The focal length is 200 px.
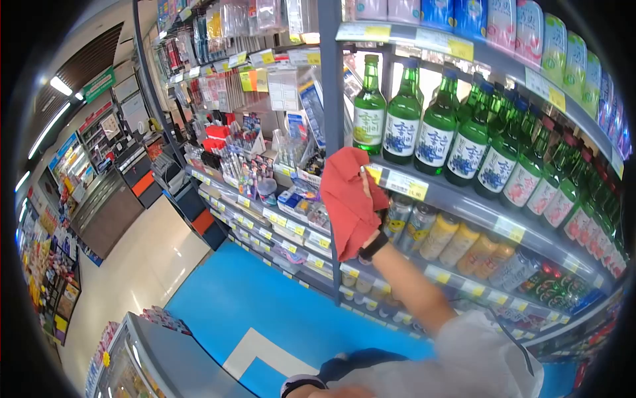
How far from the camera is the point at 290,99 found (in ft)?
1.678

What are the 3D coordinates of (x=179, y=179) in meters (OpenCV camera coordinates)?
(-1.072, -0.191, 1.176)

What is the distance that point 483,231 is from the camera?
392mm

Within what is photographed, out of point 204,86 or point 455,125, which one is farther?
point 204,86

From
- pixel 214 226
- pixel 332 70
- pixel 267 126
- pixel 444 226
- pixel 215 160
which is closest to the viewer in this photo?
pixel 332 70

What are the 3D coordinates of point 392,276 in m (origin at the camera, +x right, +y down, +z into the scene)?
(0.125, 0.137, 0.366)

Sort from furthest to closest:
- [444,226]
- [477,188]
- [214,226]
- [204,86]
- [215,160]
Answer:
[214,226] → [215,160] → [204,86] → [444,226] → [477,188]

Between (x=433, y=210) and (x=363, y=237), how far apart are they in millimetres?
205

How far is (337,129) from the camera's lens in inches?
14.70

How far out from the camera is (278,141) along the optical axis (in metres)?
0.785

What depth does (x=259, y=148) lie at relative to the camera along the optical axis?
909 millimetres

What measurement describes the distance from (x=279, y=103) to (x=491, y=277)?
32.47 inches

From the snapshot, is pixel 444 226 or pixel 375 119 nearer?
pixel 375 119

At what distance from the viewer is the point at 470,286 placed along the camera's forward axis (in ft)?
1.577

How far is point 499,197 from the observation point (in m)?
0.308

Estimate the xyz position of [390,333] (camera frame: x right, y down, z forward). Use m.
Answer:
(0.458, 0.934, 1.228)

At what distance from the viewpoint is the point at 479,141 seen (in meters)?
0.273

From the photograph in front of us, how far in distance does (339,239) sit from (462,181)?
0.945 ft

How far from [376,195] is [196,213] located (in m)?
1.576

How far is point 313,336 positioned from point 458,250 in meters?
1.392

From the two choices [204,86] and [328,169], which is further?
[204,86]

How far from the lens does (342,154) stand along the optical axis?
398 millimetres

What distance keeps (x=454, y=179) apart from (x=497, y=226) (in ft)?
0.463
